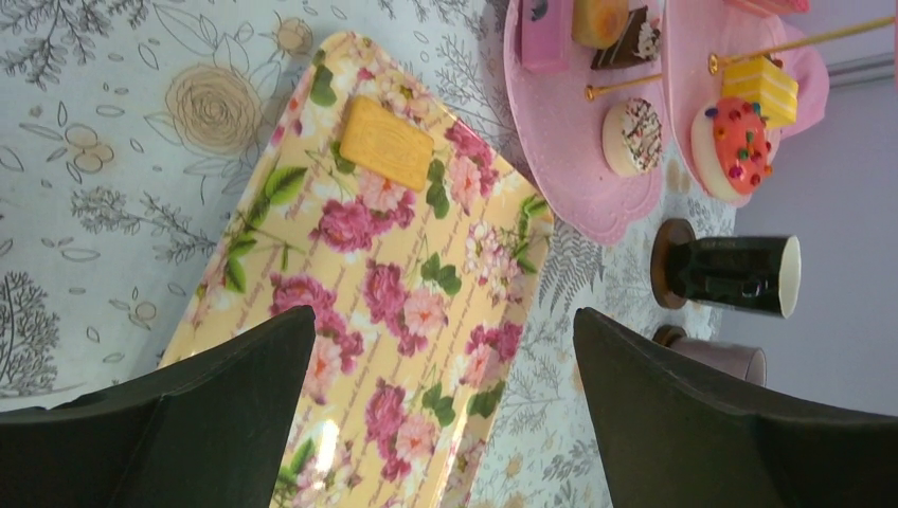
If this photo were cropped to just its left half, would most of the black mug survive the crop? No
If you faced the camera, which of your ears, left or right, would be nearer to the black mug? Left
